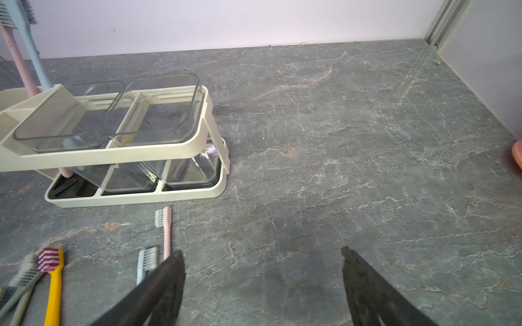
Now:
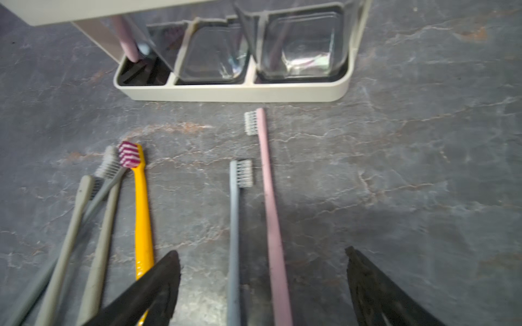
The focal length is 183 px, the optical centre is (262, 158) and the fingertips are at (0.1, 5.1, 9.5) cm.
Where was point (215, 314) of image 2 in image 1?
out of view
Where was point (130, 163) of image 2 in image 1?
[48, 267]
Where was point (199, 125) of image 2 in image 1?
[120, 223]
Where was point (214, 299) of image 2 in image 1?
out of view
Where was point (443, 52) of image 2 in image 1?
[275, 163]
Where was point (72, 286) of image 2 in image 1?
out of view
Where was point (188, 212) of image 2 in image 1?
[99, 302]
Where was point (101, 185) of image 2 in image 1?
[12, 294]
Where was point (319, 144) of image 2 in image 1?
[206, 227]
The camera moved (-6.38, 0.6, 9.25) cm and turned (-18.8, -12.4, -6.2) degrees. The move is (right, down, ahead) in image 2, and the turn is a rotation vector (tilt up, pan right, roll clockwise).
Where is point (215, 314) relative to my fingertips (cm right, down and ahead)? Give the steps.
Same point in image 1: out of view, so can't triangulate
Depth: about 12.3 cm
Right of the camera: about -3.2 cm
Down from the camera: about 9.8 cm
From the fingertips = (right, down, depth) - fingertips = (-3.2, 9.8, 12.3) - (0.1, 5.1, 9.5) = (-3.3, 4.7, 2.8) cm
Between the fingers? no
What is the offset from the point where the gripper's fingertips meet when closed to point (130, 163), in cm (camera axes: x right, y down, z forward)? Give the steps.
Same point in image 1: (48, 267)
Lens distortion: small
Without the rotation = (48, 267) rotated by (18.8, 12.4, 6.2) degrees = (133, 170)
Parallax in y = 170 - 163 = 7 px, too small to triangulate
Depth: about 15.9 cm
Right of the camera = (x - centre x) * depth / focal length = (130 - 262) * 15.9 / 183 = -11.5 cm
Down from the camera = (y - centre y) * depth / focal length = (163 - 158) * 15.9 / 183 = 0.4 cm
From the fingertips = (right, down, depth) - fingertips = (-11.5, 0.4, 15.9) - (0.1, 5.1, 9.5) = (-11.6, -4.7, 6.4) cm
Between the fingers? no
